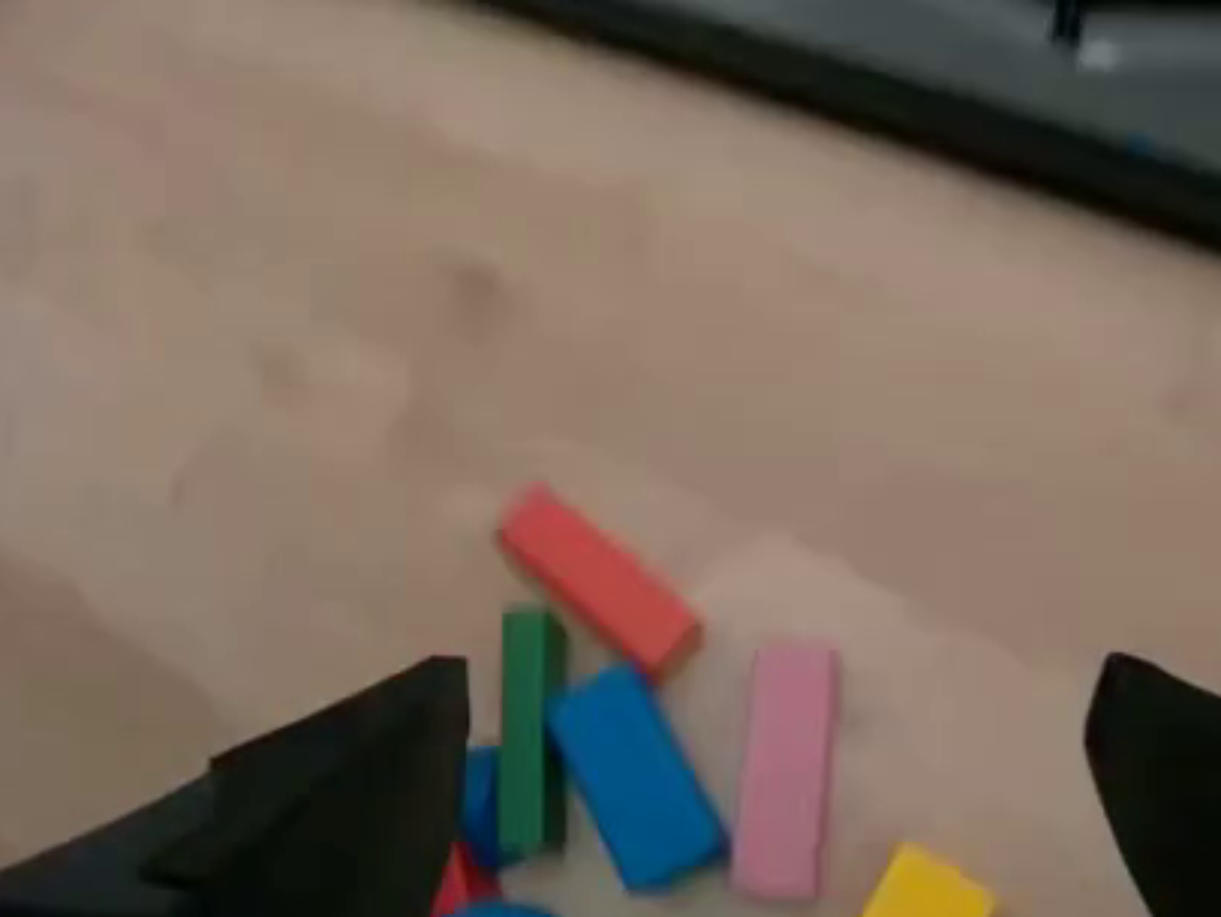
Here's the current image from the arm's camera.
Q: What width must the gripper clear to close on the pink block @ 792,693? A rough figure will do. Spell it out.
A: twenty-five millimetres
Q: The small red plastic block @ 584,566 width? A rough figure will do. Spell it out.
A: twenty-five millimetres
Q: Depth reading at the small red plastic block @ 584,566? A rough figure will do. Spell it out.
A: three hundred eighteen millimetres
